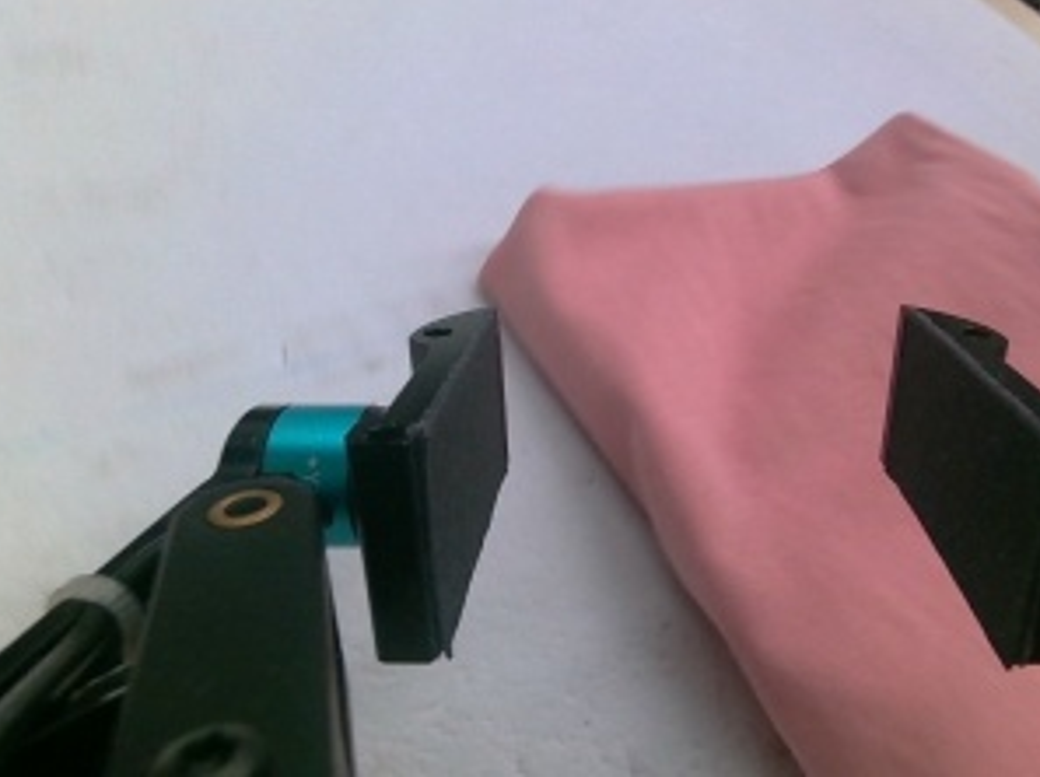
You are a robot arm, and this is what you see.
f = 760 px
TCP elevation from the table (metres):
0.061
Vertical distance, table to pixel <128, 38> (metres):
0.000
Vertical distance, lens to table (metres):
0.141
